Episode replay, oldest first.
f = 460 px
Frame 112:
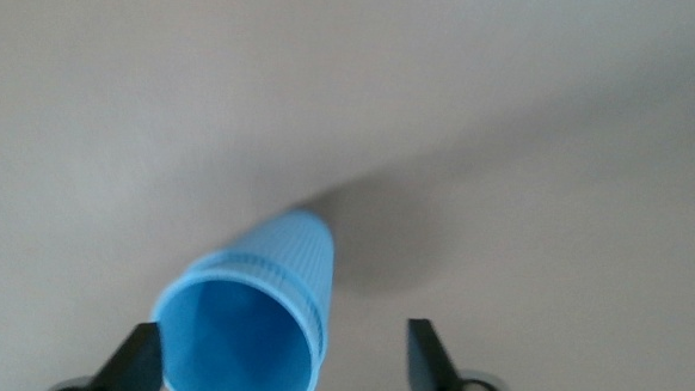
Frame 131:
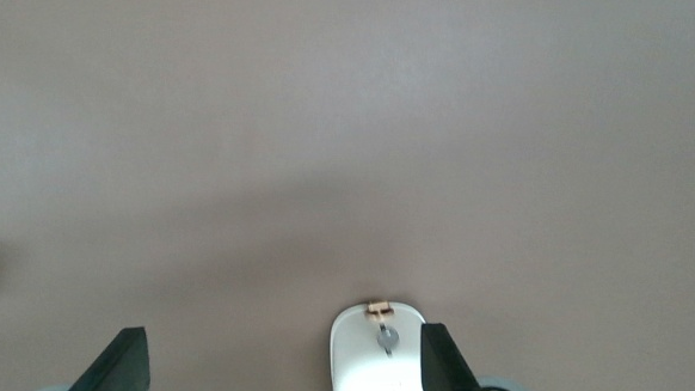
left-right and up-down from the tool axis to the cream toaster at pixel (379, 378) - Right by 3.2 inches, down by 8.2 inches.
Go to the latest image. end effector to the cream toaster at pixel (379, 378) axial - 12.2 inches.
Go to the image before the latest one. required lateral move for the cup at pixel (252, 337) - Left.
